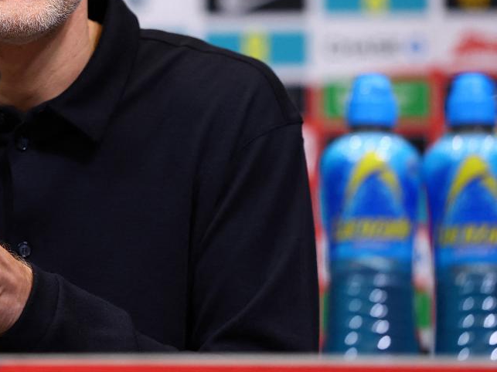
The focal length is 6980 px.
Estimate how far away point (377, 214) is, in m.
4.997
